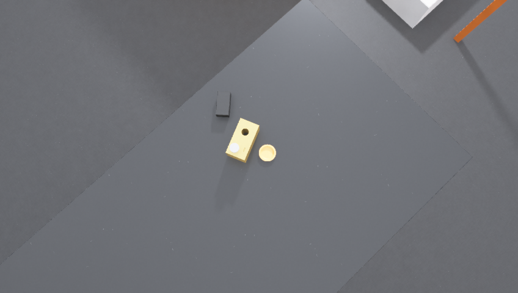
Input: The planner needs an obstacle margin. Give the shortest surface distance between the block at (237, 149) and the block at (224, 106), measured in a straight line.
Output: About 43 mm.
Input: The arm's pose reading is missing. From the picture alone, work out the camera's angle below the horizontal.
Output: About 80°.
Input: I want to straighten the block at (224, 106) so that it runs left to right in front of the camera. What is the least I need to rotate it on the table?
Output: About 86°.
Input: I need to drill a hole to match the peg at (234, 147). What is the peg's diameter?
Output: About 28 mm.
